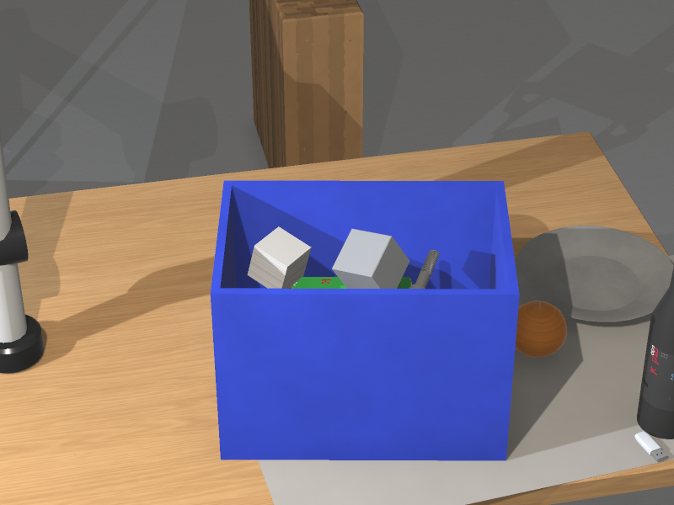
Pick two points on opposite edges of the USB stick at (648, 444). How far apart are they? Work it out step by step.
Physical size ≈ 4.0 cm
Endpoints: (637, 433), (663, 459)
Size in the image = √((663 - 637)² + (459 - 433)²) = 37 px
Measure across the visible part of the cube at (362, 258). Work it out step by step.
Physical size ≈ 6.8 cm
Endpoints: (342, 249), (401, 277)
Size in the image = √((401 - 342)² + (277 - 249)²) = 65 px
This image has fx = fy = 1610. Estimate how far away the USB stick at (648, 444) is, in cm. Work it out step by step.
Distance = focal length × physical size / size in the image = 1610 × 4.0 / 37 = 174.1 cm
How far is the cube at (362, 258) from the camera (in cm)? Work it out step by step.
Distance = focal length × physical size / size in the image = 1610 × 6.8 / 65 = 168.4 cm
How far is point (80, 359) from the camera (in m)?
1.823
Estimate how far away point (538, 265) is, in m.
1.949
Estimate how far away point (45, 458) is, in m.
1.692
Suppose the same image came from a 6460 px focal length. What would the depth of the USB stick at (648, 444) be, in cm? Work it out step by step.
Distance = focal length × physical size / size in the image = 6460 × 4.0 / 37 = 698.4 cm
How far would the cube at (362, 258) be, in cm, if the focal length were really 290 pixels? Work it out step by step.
Distance = focal length × physical size / size in the image = 290 × 6.8 / 65 = 30.3 cm
